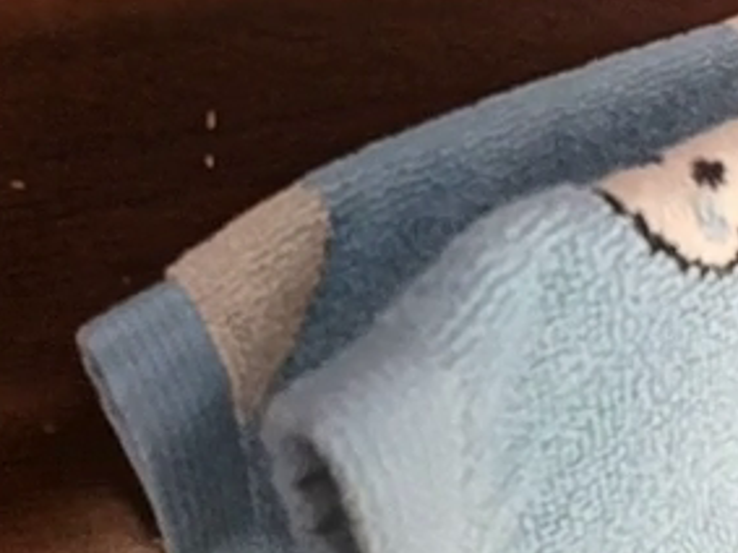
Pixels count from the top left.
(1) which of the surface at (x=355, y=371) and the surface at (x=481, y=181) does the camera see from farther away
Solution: As for the surface at (x=355, y=371) and the surface at (x=481, y=181), the farther away is the surface at (x=481, y=181).
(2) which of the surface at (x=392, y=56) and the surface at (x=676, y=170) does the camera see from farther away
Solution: As for the surface at (x=392, y=56) and the surface at (x=676, y=170), the farther away is the surface at (x=392, y=56).
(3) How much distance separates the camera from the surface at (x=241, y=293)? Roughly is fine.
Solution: The camera is separated from the surface at (x=241, y=293) by 0.10 m.
